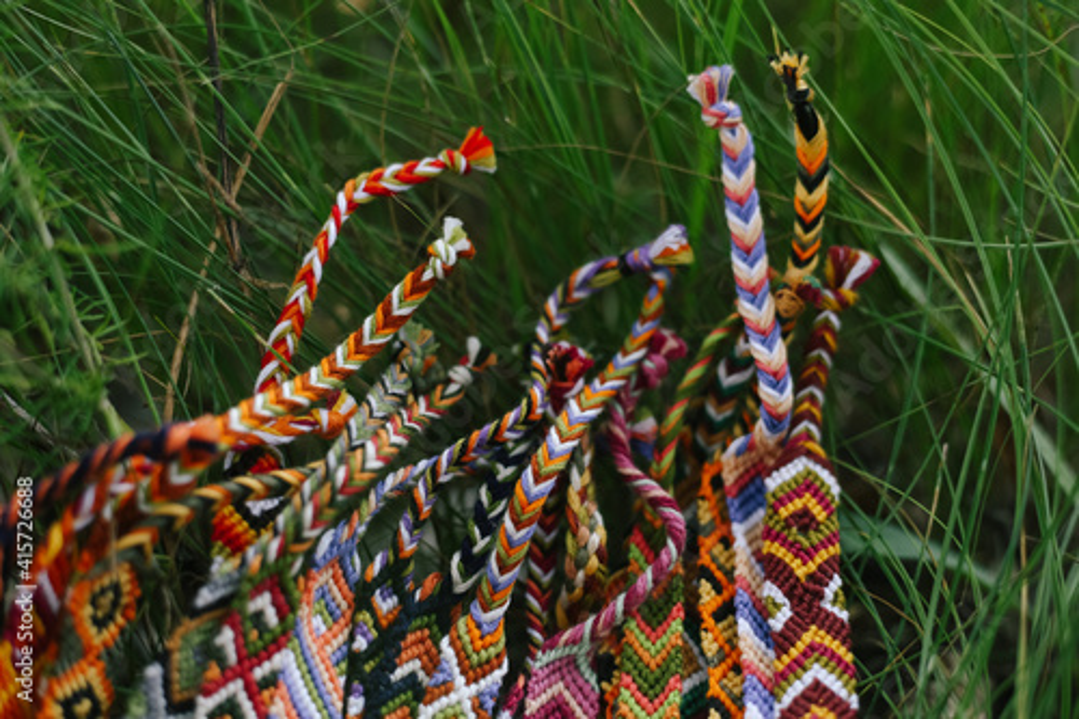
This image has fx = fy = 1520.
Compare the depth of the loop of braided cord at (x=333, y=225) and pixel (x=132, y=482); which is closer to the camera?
pixel (x=132, y=482)
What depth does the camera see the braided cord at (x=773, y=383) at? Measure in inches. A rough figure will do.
about 13 inches
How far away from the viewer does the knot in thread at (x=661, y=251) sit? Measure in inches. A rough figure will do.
about 13 inches
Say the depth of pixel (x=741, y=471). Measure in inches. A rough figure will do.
about 13 inches
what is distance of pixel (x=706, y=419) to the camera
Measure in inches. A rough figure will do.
about 14 inches
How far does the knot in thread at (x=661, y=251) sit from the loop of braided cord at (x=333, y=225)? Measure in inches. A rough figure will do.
about 3 inches
